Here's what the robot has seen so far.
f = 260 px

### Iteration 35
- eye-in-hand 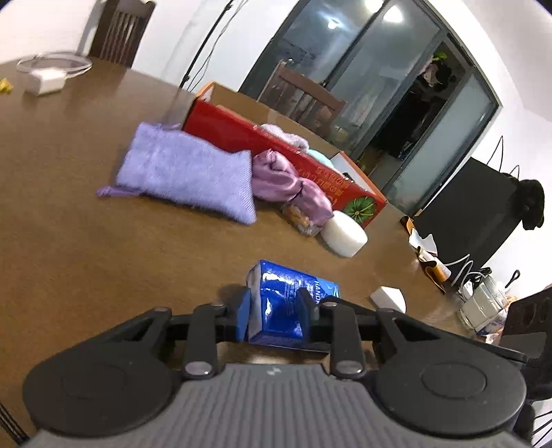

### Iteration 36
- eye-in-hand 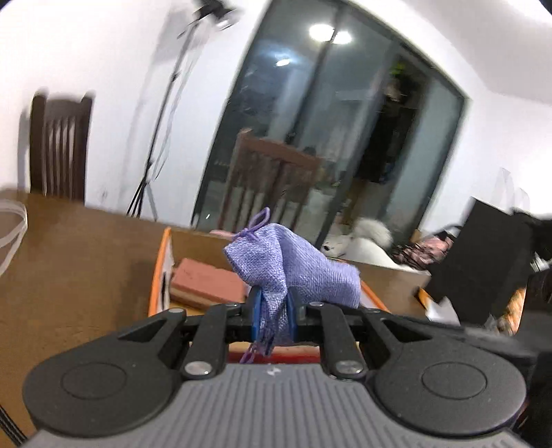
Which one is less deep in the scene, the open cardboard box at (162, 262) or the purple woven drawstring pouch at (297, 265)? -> purple woven drawstring pouch
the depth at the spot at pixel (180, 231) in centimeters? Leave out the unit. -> 38.4
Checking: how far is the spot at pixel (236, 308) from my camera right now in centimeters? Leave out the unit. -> 10.4
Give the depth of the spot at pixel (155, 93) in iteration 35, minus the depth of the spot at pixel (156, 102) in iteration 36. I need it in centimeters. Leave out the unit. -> -102.0
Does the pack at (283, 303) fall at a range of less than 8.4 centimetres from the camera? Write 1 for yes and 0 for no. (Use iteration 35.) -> 0
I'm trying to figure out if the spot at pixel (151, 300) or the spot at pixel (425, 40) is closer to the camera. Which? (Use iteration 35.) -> spot at pixel (151, 300)
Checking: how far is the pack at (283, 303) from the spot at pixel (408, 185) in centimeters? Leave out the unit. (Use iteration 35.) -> 279.7
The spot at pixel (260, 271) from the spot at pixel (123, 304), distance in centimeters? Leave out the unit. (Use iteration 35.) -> 8.5
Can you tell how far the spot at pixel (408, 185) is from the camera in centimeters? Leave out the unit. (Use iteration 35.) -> 248.8
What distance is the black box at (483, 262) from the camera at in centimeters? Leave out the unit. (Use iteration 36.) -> 49.4
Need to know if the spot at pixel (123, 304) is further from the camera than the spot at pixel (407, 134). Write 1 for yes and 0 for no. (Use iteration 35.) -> 0
